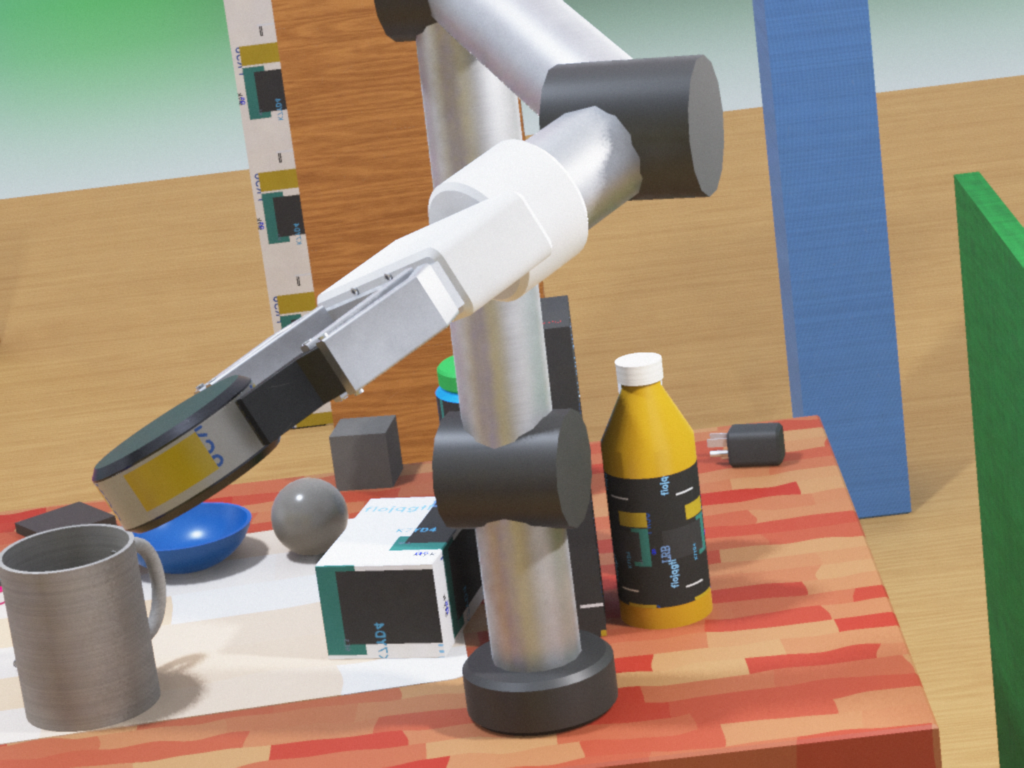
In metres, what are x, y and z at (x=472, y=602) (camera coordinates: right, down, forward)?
(-0.027, 0.148, 1.875)

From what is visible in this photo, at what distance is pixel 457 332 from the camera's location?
163.4cm

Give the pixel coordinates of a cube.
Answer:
[366, 453]

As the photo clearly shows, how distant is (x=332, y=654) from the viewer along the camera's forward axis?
1828mm

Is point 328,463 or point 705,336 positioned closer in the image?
point 328,463

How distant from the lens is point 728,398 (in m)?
4.382

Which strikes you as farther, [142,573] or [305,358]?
[142,573]

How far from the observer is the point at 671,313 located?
4.899m

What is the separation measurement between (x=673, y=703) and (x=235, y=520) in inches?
19.22

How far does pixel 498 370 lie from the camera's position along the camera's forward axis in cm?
162.7

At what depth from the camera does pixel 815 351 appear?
3.712 metres

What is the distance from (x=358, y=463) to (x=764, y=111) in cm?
175.4

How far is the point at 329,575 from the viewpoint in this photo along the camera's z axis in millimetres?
1811

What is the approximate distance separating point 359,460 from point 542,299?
1.256ft

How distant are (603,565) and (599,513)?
10.9cm

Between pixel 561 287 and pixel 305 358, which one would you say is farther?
pixel 561 287

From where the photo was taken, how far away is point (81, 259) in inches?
231.07

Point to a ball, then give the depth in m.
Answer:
(309, 516), 1.998 m

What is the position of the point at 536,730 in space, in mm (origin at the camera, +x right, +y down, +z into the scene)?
(15, 209, 1669)
